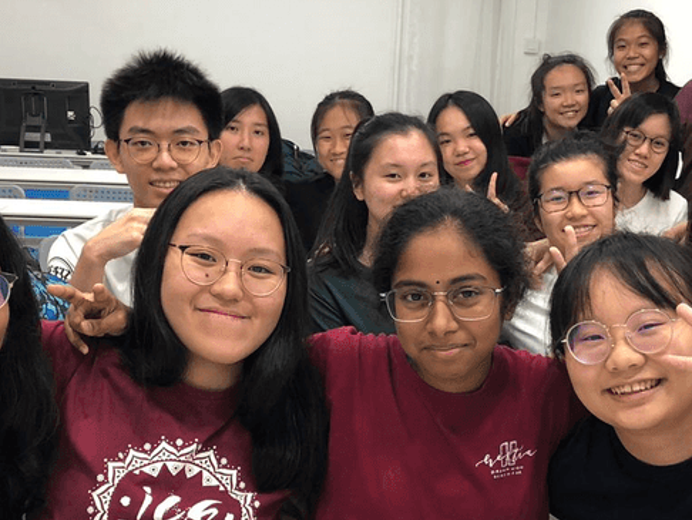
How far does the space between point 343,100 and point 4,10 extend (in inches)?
244

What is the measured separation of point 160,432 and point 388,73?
8.32 meters

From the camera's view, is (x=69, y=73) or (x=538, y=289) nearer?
(x=538, y=289)

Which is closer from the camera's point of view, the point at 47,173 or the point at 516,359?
the point at 516,359

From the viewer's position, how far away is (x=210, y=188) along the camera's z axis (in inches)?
64.1

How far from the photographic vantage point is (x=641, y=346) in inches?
57.2

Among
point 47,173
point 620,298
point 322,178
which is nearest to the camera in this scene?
point 620,298

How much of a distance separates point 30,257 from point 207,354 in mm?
377

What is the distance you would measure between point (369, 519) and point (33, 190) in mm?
4499

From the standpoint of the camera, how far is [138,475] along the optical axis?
1535 millimetres

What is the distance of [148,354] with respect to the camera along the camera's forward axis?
1.62 metres

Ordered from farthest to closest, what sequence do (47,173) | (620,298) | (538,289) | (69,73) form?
(69,73) → (47,173) → (538,289) → (620,298)

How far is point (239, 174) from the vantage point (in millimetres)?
1678

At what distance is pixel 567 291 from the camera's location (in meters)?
1.57

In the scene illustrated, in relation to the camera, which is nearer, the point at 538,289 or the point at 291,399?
the point at 291,399

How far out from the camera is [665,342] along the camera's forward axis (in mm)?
1457

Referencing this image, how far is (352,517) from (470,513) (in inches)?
7.5

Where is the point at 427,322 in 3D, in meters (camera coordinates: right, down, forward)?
(0.13, 0.10, 1.66)

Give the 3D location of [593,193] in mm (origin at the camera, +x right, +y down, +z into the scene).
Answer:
(632, -169, 2644)

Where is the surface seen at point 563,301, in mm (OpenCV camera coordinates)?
(336, 64, 1587)

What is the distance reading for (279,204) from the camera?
1.66 metres

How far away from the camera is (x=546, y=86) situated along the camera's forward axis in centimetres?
433

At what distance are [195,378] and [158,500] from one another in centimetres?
21
